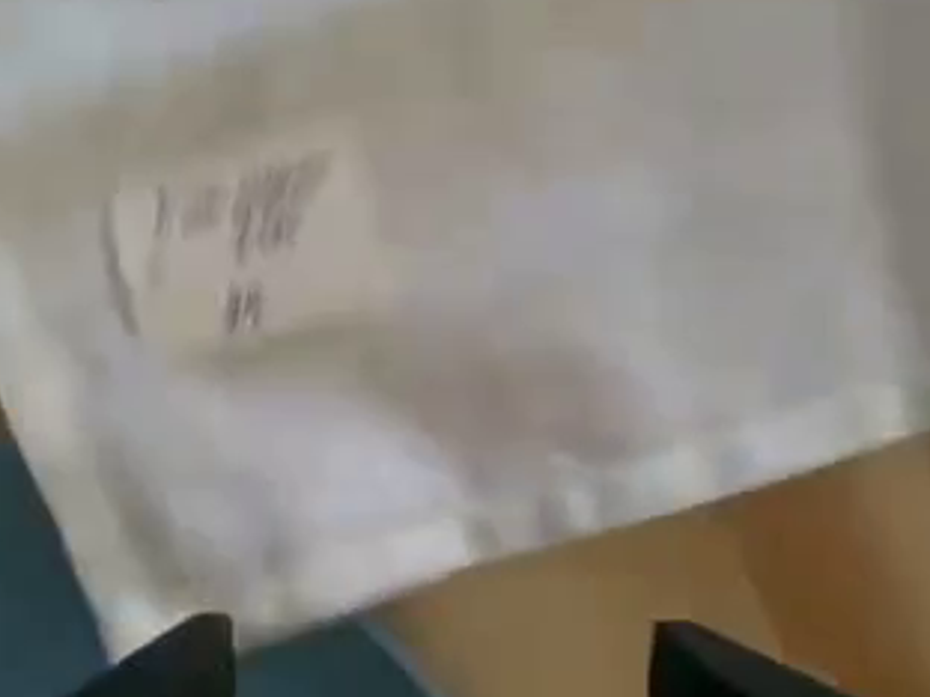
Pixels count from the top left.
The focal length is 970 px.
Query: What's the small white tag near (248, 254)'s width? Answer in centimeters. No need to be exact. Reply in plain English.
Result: The span of the small white tag near (248, 254) from edge to edge is 4 centimeters.
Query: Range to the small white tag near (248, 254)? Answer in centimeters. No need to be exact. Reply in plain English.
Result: From where the picture was taken, the small white tag near (248, 254) is about 21 centimeters away.
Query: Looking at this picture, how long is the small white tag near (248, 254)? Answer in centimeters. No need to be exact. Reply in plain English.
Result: Measured end to end, the small white tag near (248, 254) is approximately 6 centimeters.
